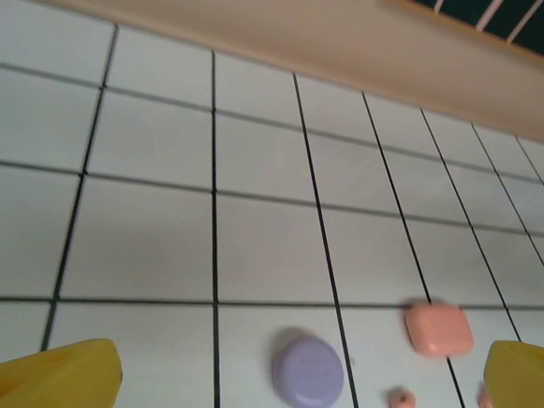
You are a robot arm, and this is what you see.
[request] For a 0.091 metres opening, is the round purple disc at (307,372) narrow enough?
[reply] yes
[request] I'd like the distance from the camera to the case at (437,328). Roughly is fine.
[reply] roughly 30 centimetres
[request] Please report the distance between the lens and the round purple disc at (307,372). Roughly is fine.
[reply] roughly 24 centimetres
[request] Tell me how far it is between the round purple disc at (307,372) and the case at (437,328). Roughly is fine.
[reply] roughly 13 centimetres
